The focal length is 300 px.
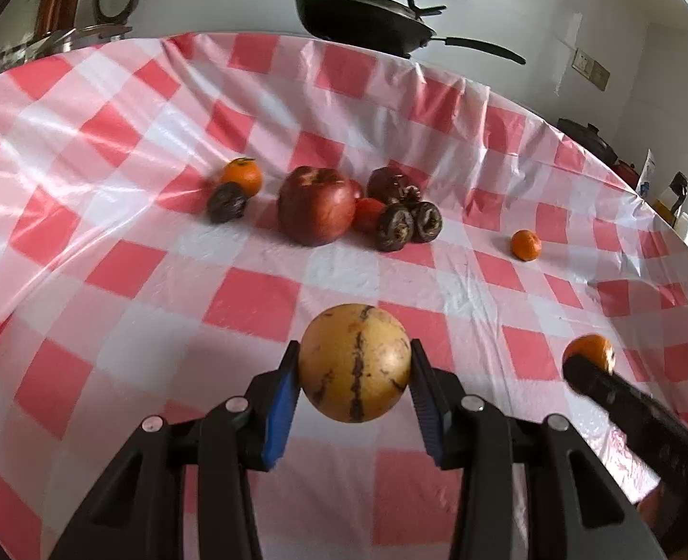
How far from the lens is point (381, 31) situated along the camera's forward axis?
402 mm

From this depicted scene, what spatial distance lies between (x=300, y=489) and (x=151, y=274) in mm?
175

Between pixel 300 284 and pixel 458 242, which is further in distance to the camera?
pixel 458 242

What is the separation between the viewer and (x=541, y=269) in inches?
12.56

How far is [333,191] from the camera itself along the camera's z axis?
0.222 m

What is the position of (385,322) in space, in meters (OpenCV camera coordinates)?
(0.015, 0.016, 0.106)

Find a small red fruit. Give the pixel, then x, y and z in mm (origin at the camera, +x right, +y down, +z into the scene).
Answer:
(369, 213), at (24, -62, 268)

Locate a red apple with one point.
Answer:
(316, 204)

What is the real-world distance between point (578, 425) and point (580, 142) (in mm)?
755

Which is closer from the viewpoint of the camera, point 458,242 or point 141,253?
point 141,253

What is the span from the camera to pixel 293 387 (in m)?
0.100

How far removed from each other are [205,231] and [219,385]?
5.64 inches

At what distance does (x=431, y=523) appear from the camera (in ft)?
0.345

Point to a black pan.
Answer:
[361,19]

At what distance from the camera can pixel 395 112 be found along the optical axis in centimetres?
28.8

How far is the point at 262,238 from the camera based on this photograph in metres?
0.242

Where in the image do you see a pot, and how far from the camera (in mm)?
(592, 136), 515 mm

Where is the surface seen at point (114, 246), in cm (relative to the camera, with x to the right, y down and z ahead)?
(-19.5, -2.7, 19.3)

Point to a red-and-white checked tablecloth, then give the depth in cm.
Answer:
(141, 266), 18.7 cm

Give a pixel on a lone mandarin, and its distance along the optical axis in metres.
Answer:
(526,244), 0.312 metres

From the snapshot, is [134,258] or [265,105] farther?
[265,105]

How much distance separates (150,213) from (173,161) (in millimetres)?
56

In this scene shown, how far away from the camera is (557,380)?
0.188m
